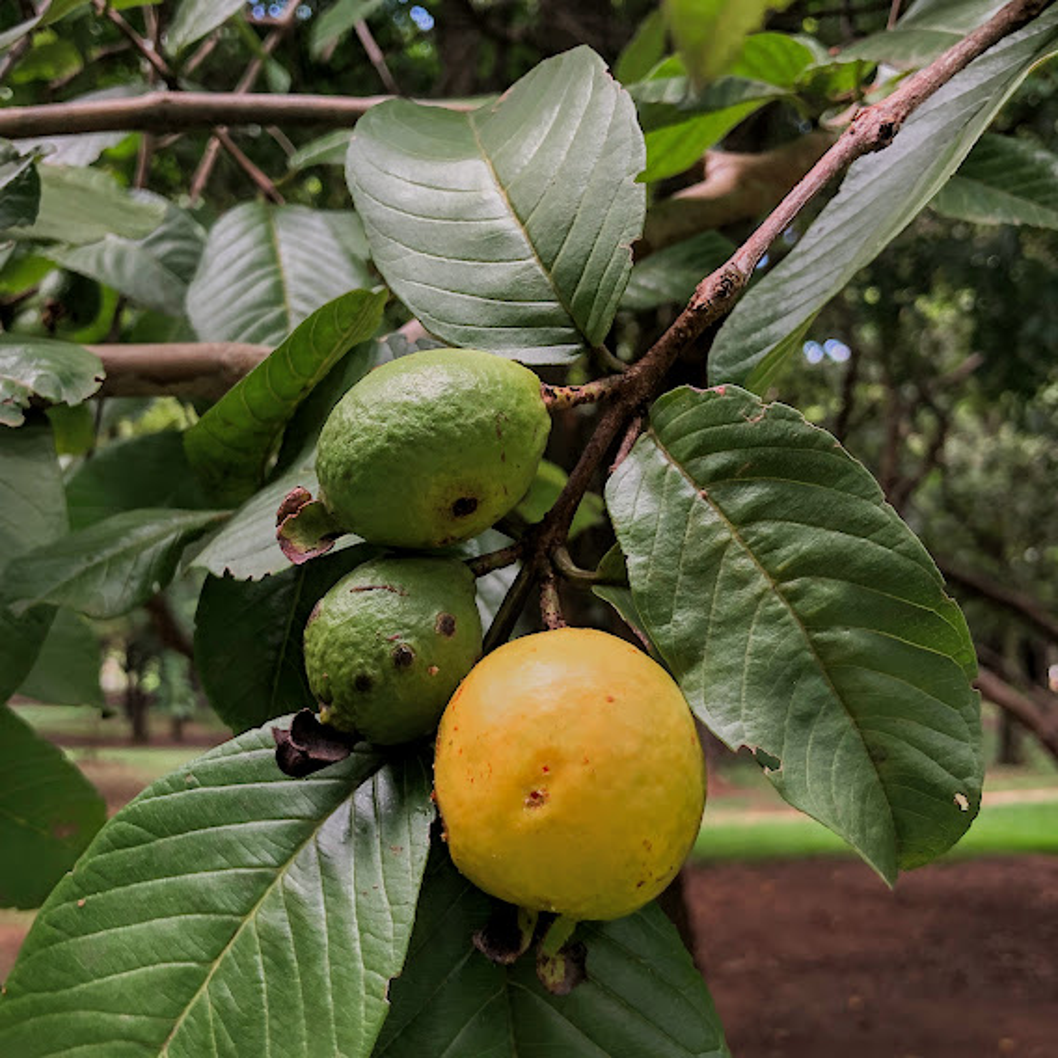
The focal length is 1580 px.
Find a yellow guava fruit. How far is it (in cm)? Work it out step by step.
Location: (569, 773)
Edges: (542, 632), (598, 915)
Apparent size = sqrt((598 - 542)^2 + (915 - 632)^2) = 288 px
True size ≈ 6.1 cm
Depth = focal length * true size / apparent size = 1580 * 6.1 / 288 = 33.5 cm
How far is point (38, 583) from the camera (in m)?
0.476
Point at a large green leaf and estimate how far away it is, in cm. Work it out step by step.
Location: (805, 621)
Edges: (664, 397), (950, 844)
Apparent size = sqrt((950 - 664)^2 + (844 - 397)^2) = 531 px
True size ≈ 12.1 cm
Depth = focal length * true size / apparent size = 1580 * 12.1 / 531 = 36.0 cm
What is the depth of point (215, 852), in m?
0.365
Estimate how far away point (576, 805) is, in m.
0.329
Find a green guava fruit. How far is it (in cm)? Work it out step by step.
Location: (433, 447)
Edges: (325, 500), (541, 395)
Apparent size = sqrt((541 - 325)^2 + (500 - 395)^2) = 240 px
True size ≈ 5.5 cm
Depth = focal length * true size / apparent size = 1580 * 5.5 / 240 = 36.2 cm
